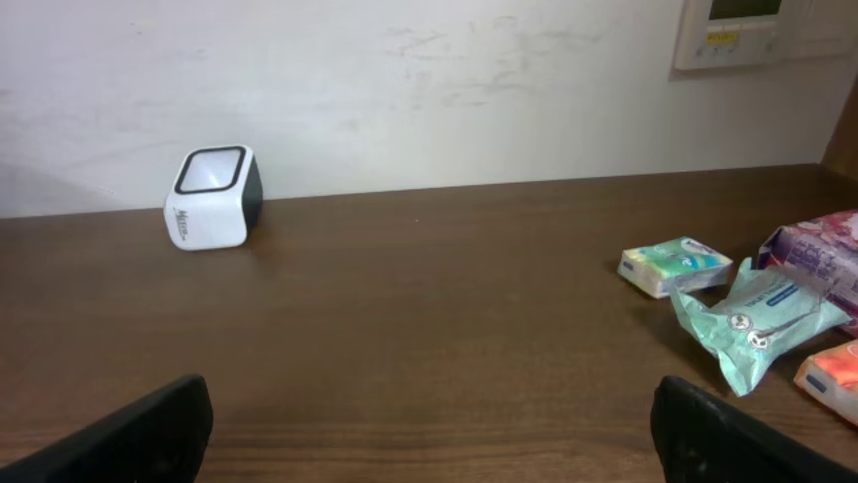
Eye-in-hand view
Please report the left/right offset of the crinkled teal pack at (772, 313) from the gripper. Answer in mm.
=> 238mm right
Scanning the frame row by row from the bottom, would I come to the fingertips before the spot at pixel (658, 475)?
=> no
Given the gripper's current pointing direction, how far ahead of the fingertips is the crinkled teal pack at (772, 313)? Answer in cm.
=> 17.8cm
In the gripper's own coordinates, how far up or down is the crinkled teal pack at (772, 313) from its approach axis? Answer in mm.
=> 97mm down
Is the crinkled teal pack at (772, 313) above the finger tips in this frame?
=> yes
